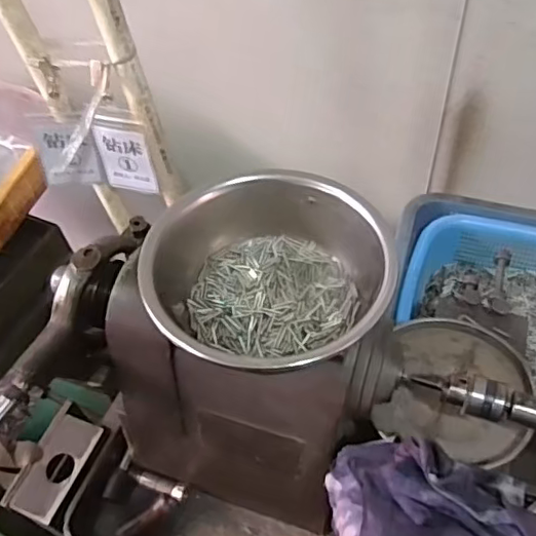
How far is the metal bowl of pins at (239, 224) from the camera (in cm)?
44.2
